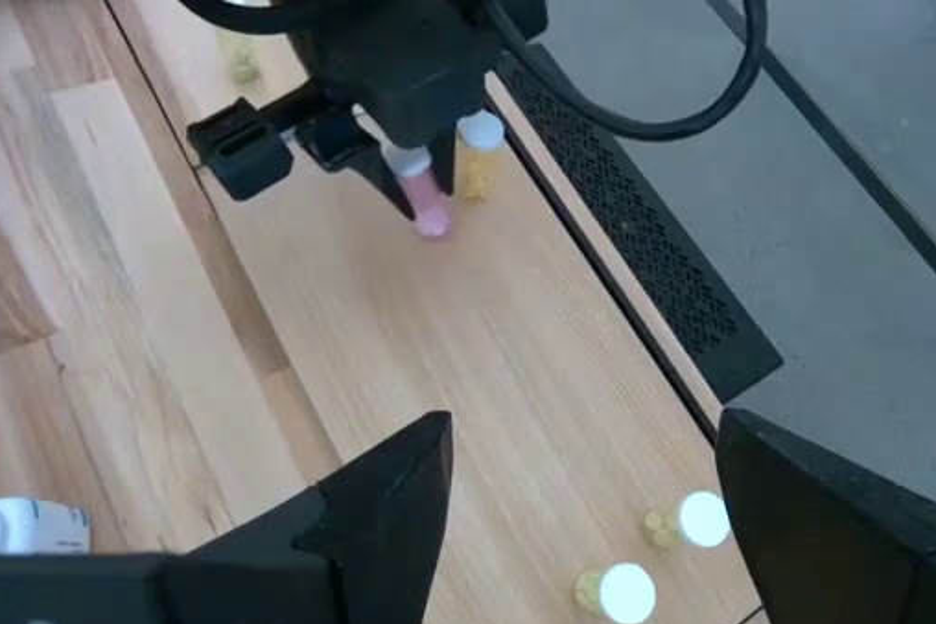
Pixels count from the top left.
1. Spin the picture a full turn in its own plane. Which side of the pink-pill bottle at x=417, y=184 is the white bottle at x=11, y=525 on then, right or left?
left
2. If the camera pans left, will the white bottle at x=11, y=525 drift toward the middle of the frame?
yes
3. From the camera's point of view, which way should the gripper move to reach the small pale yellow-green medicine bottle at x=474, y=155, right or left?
left
